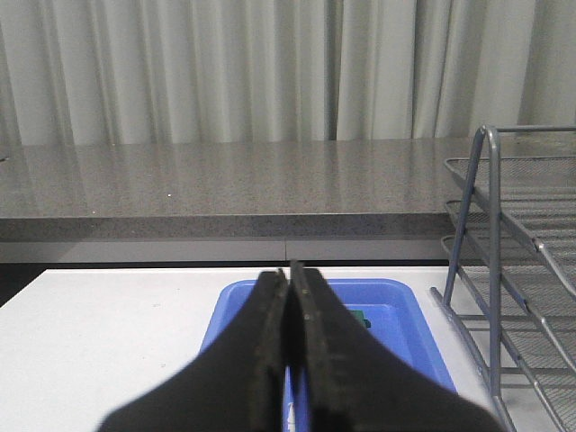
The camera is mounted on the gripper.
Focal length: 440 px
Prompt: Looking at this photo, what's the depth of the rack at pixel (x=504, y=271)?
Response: About 429 millimetres.

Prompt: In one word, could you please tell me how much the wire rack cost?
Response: Unknown

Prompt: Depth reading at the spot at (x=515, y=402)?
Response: The depth is 451 millimetres.

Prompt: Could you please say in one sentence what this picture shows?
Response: It shows a blue tray-like item on a white surface, with a wire rack to the right and a dark blurry shape in the foreground.

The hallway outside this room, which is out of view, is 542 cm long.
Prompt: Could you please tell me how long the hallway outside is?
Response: It is 542 cm long.

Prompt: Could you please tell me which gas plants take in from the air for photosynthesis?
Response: Plants take in carbon dioxide for photosynthesis.

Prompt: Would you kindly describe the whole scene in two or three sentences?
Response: A white surface holds a blue, tray-like item with a small dark green object on it, and a grey wire rack stands on the right. Behind them is a speckled grey-brown horizontal surface, with pale vertical folds like a curtain at the back. A dark, out-of-focus shape rises from the bottom edge in the foreground.

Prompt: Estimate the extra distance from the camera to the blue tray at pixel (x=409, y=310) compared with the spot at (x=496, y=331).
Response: The blue tray at pixel (x=409, y=310) is 121 millimetres farther back.

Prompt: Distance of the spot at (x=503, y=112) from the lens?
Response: It's 1203 millimetres away.

